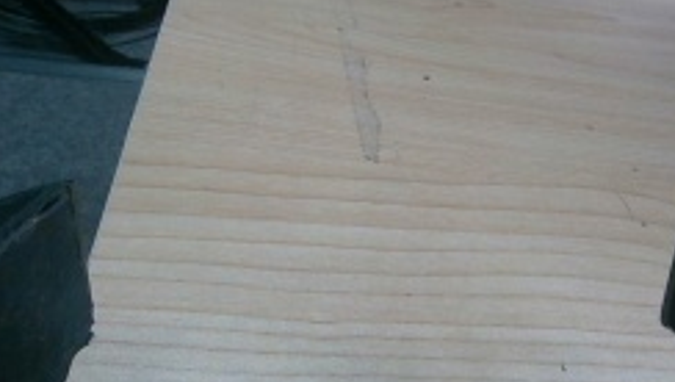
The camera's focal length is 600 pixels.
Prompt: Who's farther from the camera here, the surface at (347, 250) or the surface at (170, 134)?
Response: It's the surface at (170, 134).

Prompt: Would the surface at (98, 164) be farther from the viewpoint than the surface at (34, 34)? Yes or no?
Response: No.

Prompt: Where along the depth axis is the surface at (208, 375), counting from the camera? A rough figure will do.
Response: It's about 0.14 meters away.

